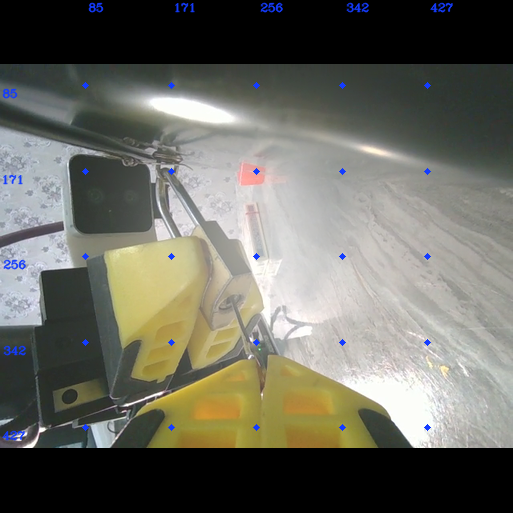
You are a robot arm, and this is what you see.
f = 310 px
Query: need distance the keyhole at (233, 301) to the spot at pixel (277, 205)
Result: 233 mm
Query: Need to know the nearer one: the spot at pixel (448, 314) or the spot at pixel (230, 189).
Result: the spot at pixel (448, 314)
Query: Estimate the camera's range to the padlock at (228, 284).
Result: 96 mm
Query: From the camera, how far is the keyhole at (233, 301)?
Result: 106 mm
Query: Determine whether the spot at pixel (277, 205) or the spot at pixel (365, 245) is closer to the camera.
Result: the spot at pixel (365, 245)
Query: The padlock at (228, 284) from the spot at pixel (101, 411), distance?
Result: 111 mm
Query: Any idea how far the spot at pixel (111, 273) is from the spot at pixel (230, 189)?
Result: 593 mm
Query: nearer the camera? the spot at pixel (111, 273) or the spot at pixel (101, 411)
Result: the spot at pixel (111, 273)
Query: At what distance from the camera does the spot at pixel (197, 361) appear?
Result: 138 mm
